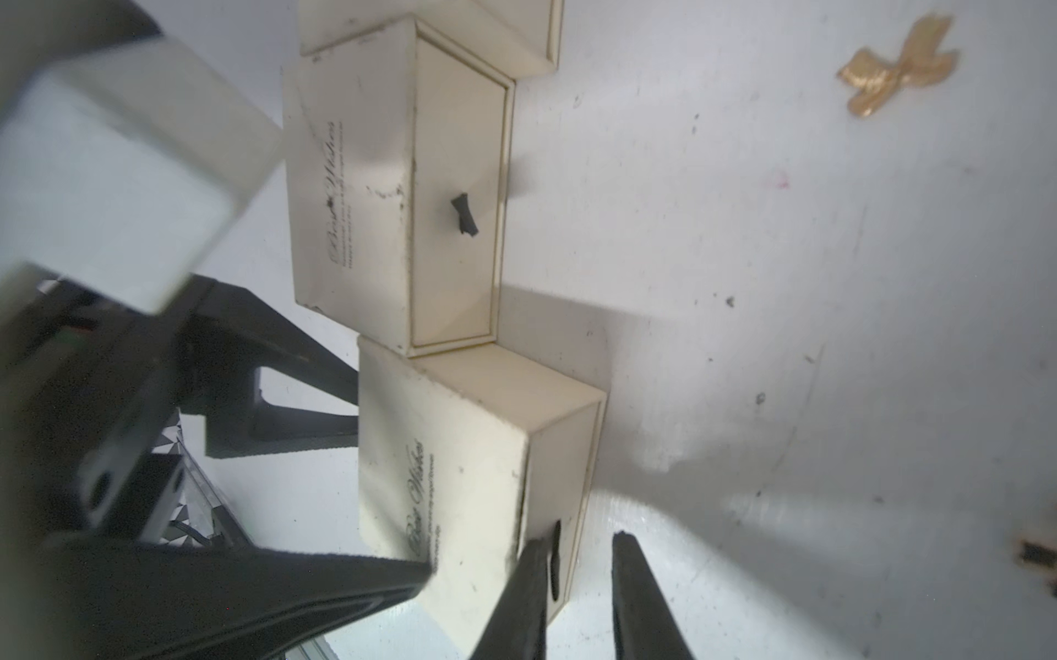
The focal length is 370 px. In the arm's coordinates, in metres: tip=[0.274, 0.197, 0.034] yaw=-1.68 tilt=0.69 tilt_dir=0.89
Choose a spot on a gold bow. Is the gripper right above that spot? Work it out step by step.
Gold bow: at (922, 67)
Going straight down, the gripper lands at: (602, 510)
Gap right in the image ~ 0.061 m
Gap up in the image ~ 0.099 m
Image right, in the arm's axes = (cos(yaw), sin(yaw)) = (cos(-1.68), sin(-1.68)) = (-0.109, -0.994)
Image up, in the arm's axes = (-sin(yaw), cos(yaw)) = (0.994, -0.109)
Move = gap right * image right + gap up * image up = 0.061 * (-0.109, -0.994) + 0.099 * (0.994, -0.109) = (0.092, -0.071) m
New position = tip + move = (0.274, 0.197) + (0.092, -0.071) = (0.366, 0.126) m
Distance to move = sqrt(0.092**2 + (-0.071)**2) = 0.116 m
Lined up (within 0.02 m)? 0.116 >= 0.02, so no
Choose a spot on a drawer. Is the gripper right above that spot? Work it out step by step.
Drawer: at (398, 106)
Going straight down, the gripper lands at: (602, 510)
Gap right in the image ~ -0.041 m
Gap up in the image ~ 0.104 m
Image right, in the arm's axes = (cos(yaw), sin(yaw)) = (cos(-1.68), sin(-1.68)) = (-0.109, -0.994)
Image up, in the arm's axes = (-sin(yaw), cos(yaw)) = (0.994, -0.109)
Move = gap right * image right + gap up * image up = -0.041 * (-0.109, -0.994) + 0.104 * (0.994, -0.109) = (0.108, 0.029) m
New position = tip + move = (0.274, 0.197) + (0.108, 0.029) = (0.382, 0.226) m
Distance to move = sqrt(0.108**2 + 0.029**2) = 0.112 m
Lined up (within 0.02 m)? 0.112 >= 0.02, so no
